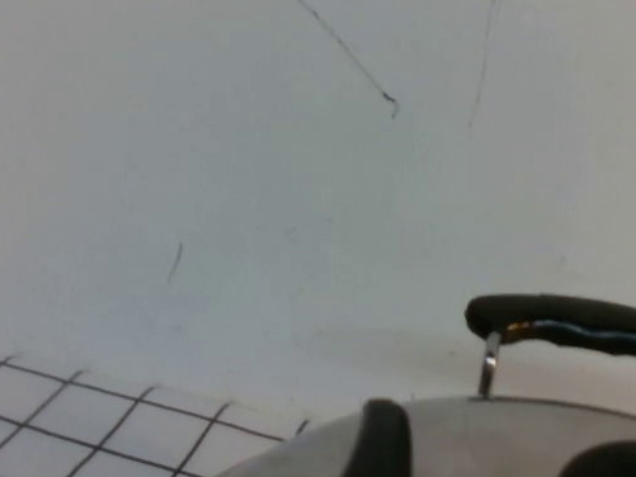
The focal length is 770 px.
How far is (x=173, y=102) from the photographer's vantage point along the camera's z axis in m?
0.39

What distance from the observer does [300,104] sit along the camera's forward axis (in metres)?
0.37

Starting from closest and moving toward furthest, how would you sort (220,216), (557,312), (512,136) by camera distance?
(557,312) < (512,136) < (220,216)

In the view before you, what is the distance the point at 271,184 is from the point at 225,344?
4.16 inches

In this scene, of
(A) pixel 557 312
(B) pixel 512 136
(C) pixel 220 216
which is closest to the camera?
(A) pixel 557 312

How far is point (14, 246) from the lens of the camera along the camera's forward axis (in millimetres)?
463

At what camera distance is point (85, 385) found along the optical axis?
0.47 meters

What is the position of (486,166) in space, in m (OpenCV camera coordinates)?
(0.077, -0.033, 0.350)

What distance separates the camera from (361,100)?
0.36m

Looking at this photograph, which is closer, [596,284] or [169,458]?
[596,284]

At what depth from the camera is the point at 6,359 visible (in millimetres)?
486

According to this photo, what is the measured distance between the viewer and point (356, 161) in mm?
371

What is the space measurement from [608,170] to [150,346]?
0.28m

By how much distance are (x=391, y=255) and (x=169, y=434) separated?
0.17m

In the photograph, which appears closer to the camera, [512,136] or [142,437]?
[512,136]

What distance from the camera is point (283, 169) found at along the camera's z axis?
1.267 feet

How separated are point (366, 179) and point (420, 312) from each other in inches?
2.95

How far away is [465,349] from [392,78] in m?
0.14

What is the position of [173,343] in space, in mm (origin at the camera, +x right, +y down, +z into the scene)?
(-85, 62, 455)

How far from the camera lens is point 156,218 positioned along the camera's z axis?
0.42 meters

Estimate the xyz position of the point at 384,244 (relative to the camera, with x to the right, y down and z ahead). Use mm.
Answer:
(33, 3, 383)

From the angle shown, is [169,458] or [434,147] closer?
[434,147]

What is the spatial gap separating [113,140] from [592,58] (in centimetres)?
24.2
